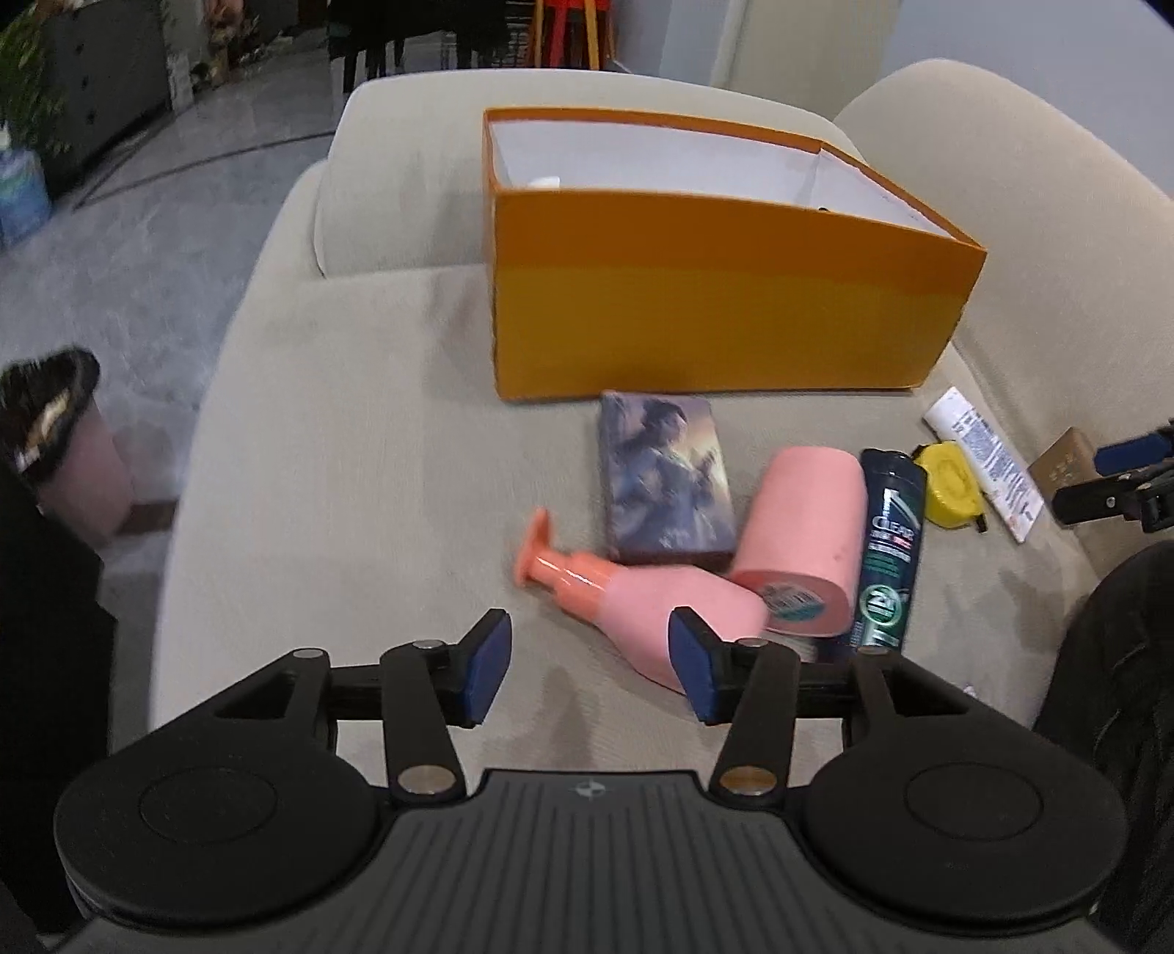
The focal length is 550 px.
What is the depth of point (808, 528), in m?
0.197
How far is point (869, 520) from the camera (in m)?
0.235
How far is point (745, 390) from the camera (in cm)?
30.3
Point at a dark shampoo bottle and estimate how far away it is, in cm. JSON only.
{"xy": [888, 543], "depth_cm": 22.7}
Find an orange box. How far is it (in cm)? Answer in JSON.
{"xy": [718, 315], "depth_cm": 25.1}
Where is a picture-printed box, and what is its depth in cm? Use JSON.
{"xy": [663, 476], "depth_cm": 23.9}
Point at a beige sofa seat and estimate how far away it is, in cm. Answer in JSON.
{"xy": [351, 469], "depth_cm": 25.0}
